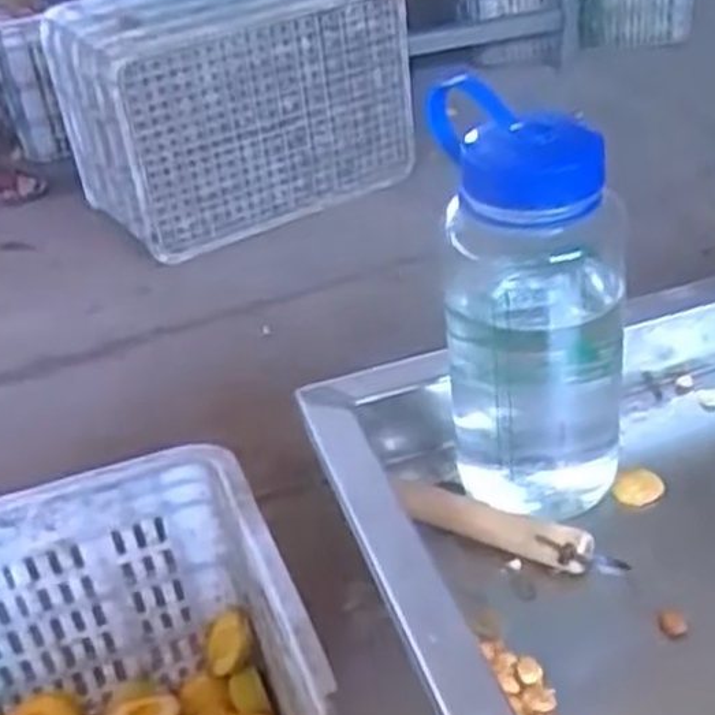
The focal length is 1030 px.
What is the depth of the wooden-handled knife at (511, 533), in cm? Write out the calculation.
Edges: (398, 498), (630, 569)
Physical size parallel to the image plane ≈ 12.9 cm
Apparent size = √((630 - 398)² + (569 - 498)²) = 243 px
Depth = focal length · physical size / apparent size = 1030 · 12.9 / 243 = 54.7 cm
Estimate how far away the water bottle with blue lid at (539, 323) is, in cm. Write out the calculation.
Edges: (480, 77), (518, 513)
Physical size parallel to the image plane ≈ 22.7 cm
Apparent size = √((518 - 480)² + (513 - 77)²) = 438 px
Depth = focal length · physical size / apparent size = 1030 · 22.7 / 438 = 53.4 cm
